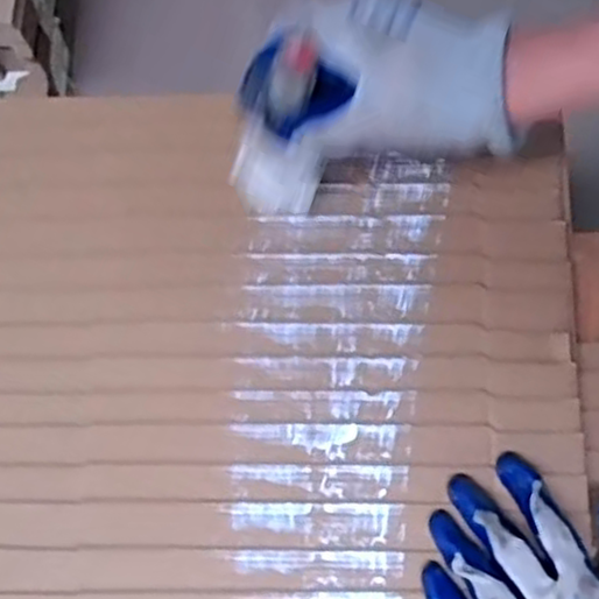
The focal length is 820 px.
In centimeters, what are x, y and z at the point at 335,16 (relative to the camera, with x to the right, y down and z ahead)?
(1.8, -13.8, 40.5)

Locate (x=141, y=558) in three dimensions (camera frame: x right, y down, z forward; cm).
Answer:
(-9.7, 16.0, 51.1)

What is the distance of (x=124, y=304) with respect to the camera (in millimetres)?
566

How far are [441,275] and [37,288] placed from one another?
0.277 metres

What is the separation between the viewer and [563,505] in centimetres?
50.6

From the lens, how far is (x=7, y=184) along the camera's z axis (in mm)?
608

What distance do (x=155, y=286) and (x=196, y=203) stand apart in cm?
6.8

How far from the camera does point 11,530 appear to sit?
0.524 metres

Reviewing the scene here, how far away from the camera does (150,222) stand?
584 millimetres

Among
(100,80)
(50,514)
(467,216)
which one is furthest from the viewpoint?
(100,80)

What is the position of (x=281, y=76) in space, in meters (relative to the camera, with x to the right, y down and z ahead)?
(-0.008, -0.112, 0.417)

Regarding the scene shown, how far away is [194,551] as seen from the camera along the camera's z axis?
0.508 meters

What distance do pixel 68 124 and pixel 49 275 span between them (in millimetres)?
122

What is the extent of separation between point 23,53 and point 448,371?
971mm

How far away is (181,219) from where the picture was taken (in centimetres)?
58.6

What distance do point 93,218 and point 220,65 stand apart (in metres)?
1.102

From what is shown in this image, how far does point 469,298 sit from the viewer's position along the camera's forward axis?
1.823ft

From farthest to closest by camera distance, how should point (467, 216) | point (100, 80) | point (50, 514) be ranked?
point (100, 80), point (467, 216), point (50, 514)

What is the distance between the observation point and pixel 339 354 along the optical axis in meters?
0.546

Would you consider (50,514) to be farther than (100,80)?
No

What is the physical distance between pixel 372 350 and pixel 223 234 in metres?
0.134

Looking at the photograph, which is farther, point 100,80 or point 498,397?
point 100,80

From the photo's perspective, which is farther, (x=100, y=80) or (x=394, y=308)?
(x=100, y=80)
